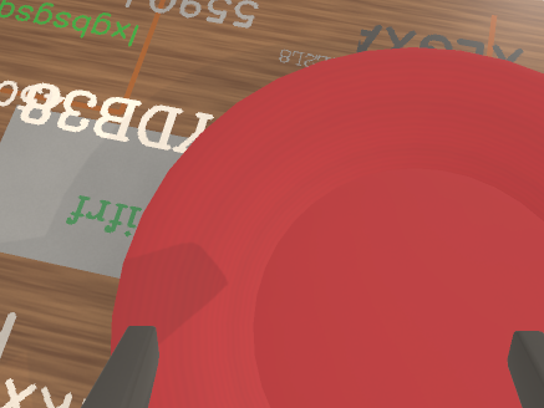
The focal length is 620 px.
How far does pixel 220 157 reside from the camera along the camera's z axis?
0.203 meters

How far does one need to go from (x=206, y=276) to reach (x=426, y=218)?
0.073 meters

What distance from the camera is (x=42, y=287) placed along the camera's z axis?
206 millimetres

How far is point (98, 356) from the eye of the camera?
197 millimetres

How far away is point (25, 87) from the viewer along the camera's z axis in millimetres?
233

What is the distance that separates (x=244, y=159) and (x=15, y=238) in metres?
0.081

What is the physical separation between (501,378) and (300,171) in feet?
0.289

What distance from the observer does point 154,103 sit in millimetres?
228

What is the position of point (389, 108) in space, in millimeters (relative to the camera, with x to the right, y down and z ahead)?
(40, -32, 209)

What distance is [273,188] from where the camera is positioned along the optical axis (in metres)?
0.204

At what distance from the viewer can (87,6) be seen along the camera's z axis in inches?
9.65

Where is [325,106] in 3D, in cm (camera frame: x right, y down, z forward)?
(1.8, -3.3, 20.9)

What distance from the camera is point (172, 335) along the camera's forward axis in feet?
0.608

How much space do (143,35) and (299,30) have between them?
0.196 ft
